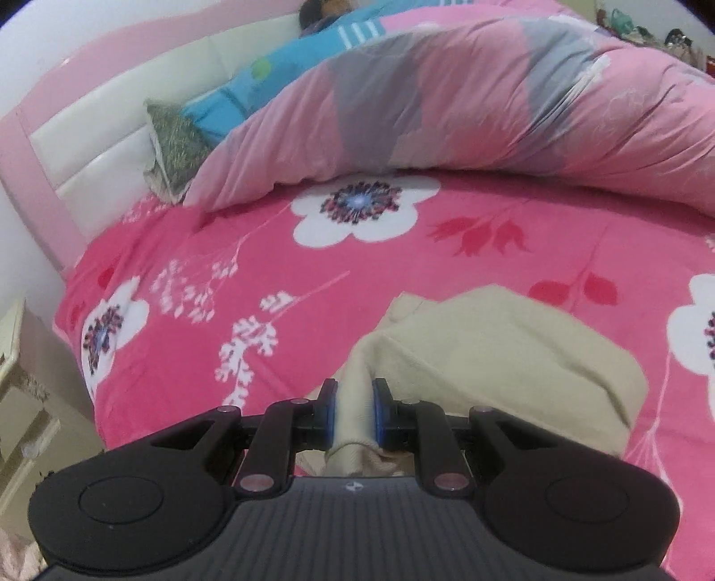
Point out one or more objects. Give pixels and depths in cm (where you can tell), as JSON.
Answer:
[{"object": "sheet", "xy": [313, 250], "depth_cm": 45.4}, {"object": "blue pillow", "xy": [250, 85], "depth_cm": 51.8}, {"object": "white padded headboard", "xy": [90, 134]}, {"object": "beige garment", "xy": [492, 353]}]

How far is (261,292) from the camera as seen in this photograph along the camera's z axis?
41.1 cm

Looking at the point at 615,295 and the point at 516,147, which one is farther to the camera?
the point at 516,147

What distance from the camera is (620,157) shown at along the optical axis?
30.9 centimetres

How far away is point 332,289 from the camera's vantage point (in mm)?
391

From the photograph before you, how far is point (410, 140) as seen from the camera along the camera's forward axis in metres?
0.439

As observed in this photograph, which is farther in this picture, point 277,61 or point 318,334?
point 277,61

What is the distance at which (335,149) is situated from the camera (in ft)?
1.563

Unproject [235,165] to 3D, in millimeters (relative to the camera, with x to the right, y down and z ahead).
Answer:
(-207, -246, 515)

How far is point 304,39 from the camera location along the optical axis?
448 millimetres

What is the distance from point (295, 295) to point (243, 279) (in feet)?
0.311

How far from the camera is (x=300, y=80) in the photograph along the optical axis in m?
0.409

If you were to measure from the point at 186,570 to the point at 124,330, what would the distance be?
0.503m

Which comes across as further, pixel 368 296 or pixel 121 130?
pixel 121 130

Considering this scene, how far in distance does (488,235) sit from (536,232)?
0.070 m

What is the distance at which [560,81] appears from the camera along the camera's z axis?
29.3 cm

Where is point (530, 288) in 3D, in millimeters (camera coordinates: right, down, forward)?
(195, -20, 332)

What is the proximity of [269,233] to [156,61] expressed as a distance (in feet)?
2.422
